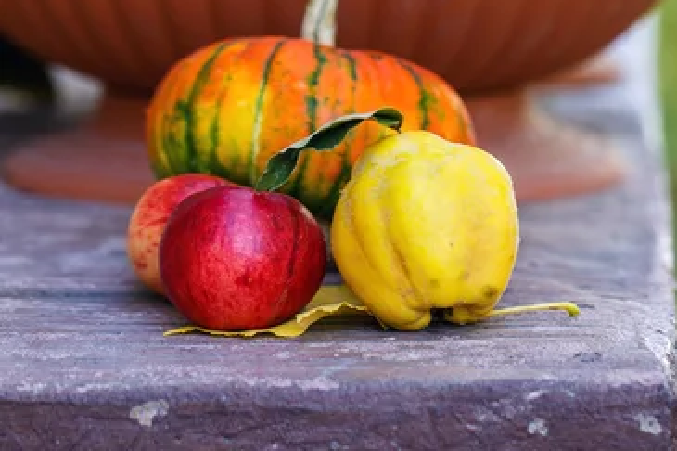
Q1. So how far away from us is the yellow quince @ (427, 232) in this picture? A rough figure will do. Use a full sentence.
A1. By my estimate, the yellow quince @ (427, 232) is 1.08 m from the camera.

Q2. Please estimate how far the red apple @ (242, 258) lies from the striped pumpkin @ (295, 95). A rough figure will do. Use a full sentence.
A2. distance from the red apple @ (242, 258) to the striped pumpkin @ (295, 95) is roughly 0.13 m

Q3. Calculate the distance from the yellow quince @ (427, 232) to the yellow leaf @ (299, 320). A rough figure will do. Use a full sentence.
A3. Measured in 3D, the distance from the yellow quince @ (427, 232) to the yellow leaf @ (299, 320) is 0.07 m.

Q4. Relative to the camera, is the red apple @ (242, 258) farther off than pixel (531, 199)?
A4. no

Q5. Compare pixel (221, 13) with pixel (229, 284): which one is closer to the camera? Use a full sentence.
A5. Of pixel (221, 13) and pixel (229, 284), nearest the camera position is pixel (229, 284).

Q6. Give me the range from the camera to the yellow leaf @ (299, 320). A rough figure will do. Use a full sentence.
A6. Looking through the camera, the yellow leaf @ (299, 320) is about 1.11 m away.

